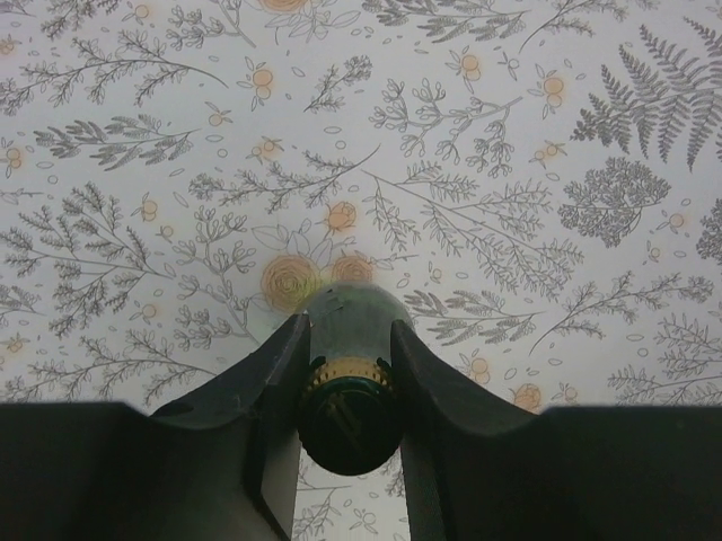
What's the distance to point (308,383) from the camera position?
around 0.109 m
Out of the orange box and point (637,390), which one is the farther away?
I can't answer that: there isn't an orange box in the photo.
